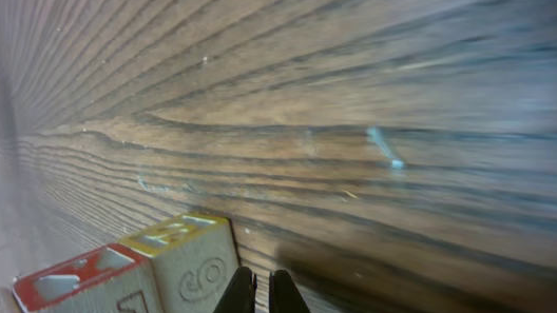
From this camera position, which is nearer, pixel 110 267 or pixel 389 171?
pixel 389 171

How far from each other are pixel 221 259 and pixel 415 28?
8.8 cm

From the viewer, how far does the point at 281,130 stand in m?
0.09

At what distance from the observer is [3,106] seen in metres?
0.39

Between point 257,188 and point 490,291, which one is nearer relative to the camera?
point 490,291

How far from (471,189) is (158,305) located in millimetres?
85

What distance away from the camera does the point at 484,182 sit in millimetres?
61

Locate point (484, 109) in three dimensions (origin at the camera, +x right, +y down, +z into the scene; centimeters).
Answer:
(3.5, -0.8, 5.8)

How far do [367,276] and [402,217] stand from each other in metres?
0.02

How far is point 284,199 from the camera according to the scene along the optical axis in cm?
9.7

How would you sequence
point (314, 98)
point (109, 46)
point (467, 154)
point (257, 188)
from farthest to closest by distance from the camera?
point (109, 46) > point (257, 188) > point (314, 98) > point (467, 154)

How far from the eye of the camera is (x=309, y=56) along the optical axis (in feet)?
0.26

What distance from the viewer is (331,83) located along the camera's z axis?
78mm

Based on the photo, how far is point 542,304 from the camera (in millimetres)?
59

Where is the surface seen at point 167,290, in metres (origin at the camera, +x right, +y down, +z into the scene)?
(-0.032, 0.039, 0.098)

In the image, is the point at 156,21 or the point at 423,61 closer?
the point at 423,61

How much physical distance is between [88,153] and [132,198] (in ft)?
0.20

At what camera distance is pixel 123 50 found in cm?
14.4

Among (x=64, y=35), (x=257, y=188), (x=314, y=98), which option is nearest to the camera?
(x=314, y=98)

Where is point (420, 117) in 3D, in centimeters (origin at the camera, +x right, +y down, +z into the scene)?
(2.7, -0.7, 6.6)

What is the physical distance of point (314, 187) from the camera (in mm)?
88

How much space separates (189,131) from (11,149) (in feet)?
1.41
